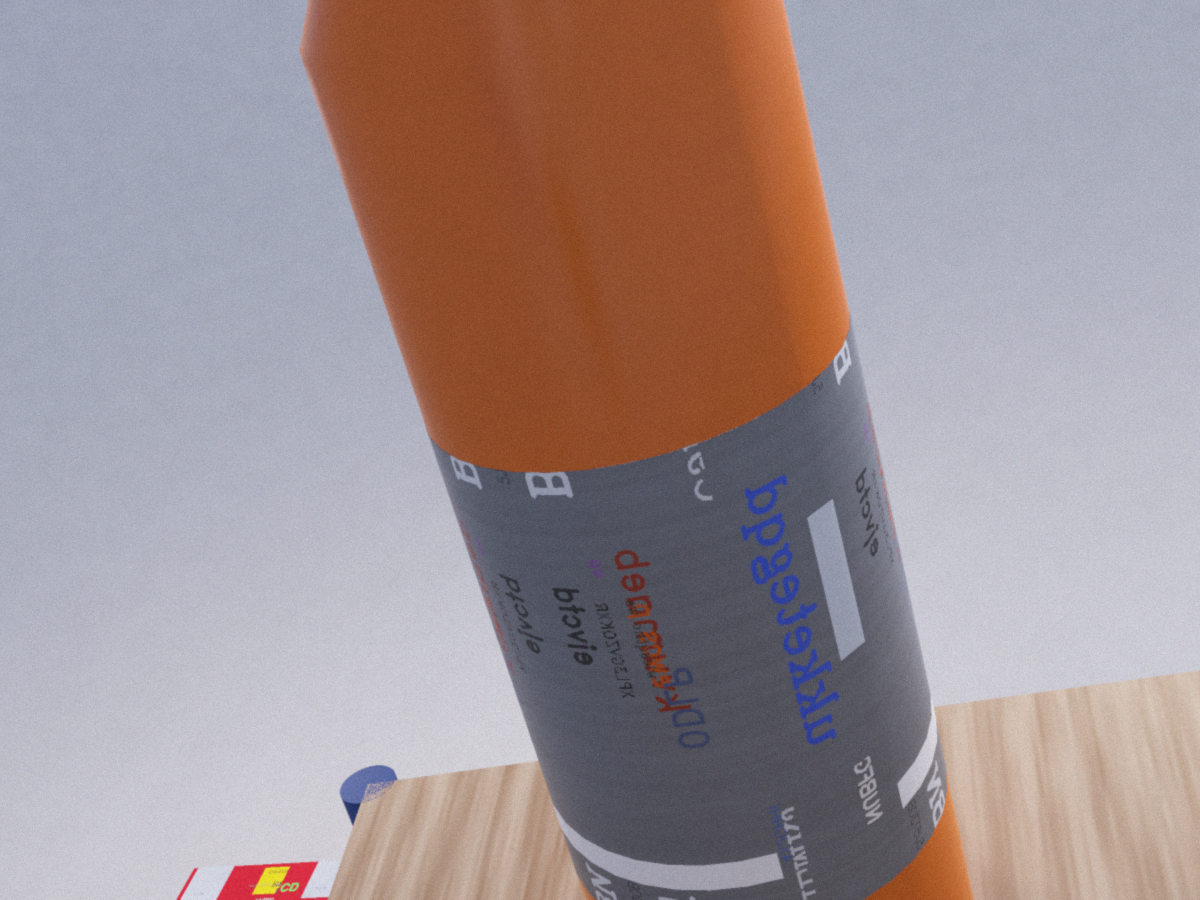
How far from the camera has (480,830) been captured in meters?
0.500

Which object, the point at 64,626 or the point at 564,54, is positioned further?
the point at 64,626

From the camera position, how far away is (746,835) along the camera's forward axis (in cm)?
36.7

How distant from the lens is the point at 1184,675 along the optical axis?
48.1cm

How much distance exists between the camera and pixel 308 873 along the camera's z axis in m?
0.948

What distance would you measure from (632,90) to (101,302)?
184.5 cm

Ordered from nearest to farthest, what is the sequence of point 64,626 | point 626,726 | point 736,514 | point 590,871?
point 736,514 → point 626,726 → point 590,871 → point 64,626

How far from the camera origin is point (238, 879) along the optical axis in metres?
0.959

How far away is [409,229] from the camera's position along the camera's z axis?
31.9 centimetres

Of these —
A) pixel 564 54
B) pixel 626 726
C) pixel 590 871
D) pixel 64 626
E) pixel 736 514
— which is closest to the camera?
pixel 564 54

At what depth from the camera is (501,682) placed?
1163 millimetres

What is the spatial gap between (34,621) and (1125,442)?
82.2 cm

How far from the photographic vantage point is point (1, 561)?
1515mm

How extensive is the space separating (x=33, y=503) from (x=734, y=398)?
1382 mm

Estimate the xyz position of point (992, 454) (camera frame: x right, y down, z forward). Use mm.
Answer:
(271, 3, 1256)

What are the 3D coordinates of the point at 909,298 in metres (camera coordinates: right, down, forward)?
(0.258, -0.126, 1.513)

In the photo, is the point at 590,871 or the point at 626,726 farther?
the point at 590,871

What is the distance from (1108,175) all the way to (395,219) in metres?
1.419

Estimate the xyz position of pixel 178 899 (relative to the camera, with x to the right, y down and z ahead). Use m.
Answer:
(-0.222, 0.236, 0.957)

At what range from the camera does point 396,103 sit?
11.97 inches

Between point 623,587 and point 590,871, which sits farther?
point 590,871

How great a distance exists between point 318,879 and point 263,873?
0.035 m

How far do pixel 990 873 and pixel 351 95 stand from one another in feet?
0.805
